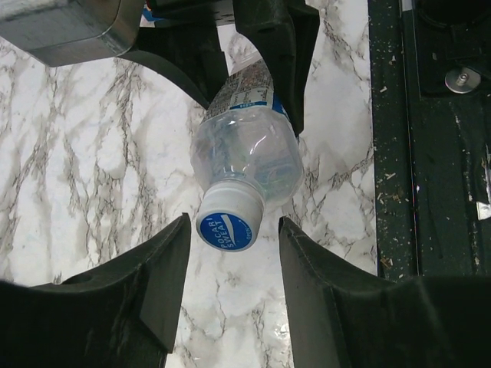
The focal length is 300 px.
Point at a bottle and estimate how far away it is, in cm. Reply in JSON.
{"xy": [246, 161], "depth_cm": 15.5}
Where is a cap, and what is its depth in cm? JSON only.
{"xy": [231, 212], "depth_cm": 13.4}
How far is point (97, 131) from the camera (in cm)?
42.8
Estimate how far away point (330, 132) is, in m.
0.326
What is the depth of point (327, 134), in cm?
32.6
